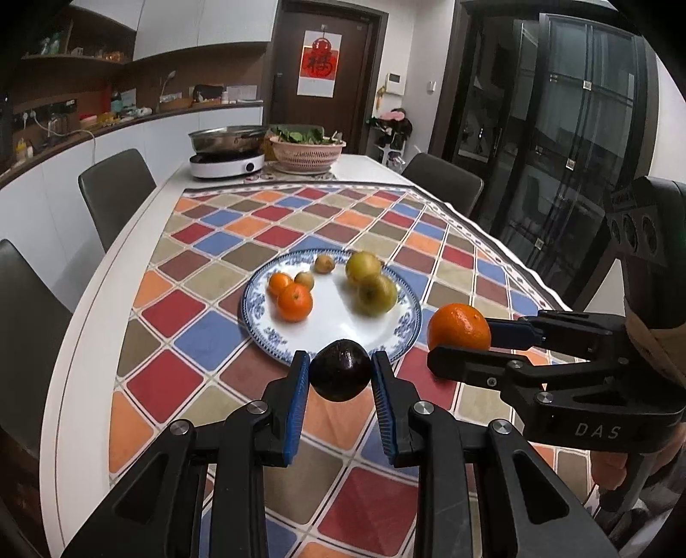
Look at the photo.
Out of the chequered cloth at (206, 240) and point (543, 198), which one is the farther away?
point (543, 198)
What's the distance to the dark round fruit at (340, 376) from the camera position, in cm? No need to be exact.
11 cm
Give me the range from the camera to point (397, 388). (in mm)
91 mm
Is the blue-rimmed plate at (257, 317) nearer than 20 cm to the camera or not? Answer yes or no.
no
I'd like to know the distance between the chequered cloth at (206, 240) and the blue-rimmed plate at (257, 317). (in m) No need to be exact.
0.23 m
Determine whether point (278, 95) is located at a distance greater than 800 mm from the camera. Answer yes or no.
yes
